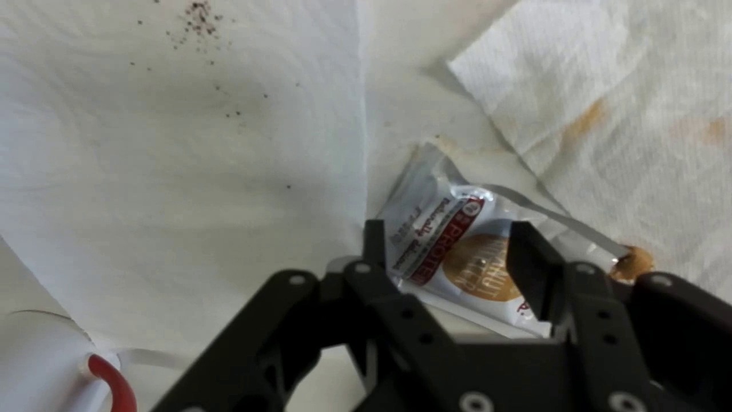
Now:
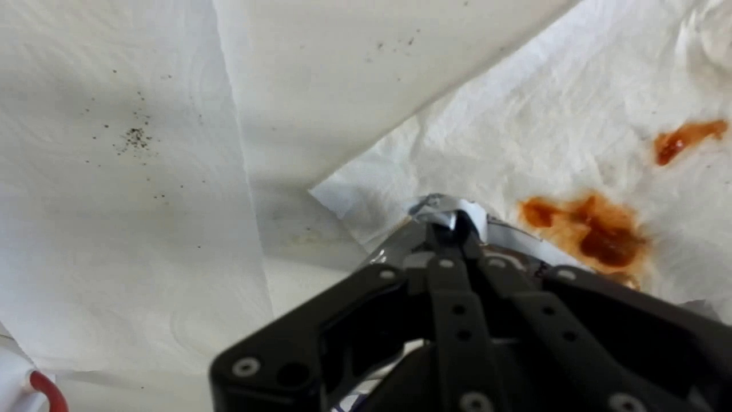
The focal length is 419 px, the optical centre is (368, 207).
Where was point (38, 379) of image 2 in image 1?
[99, 365]
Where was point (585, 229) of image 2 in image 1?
out of view
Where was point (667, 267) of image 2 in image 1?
out of view
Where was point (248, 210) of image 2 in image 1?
[351, 112]
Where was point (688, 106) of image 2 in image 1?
out of view
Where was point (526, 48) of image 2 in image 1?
out of view
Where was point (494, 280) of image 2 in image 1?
on the gripper
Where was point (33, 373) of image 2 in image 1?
[92, 357]
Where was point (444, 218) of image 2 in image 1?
moved
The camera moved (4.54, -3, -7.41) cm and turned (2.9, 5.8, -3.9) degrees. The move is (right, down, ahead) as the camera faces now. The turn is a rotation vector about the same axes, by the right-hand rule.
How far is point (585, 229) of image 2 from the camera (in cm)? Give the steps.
Match in image 1: out of view, so can't triangulate
Estimated depth ≈ 22.5 cm
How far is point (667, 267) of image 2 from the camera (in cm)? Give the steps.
Match in image 1: out of view, so can't triangulate
Estimated depth ≈ 23.4 cm
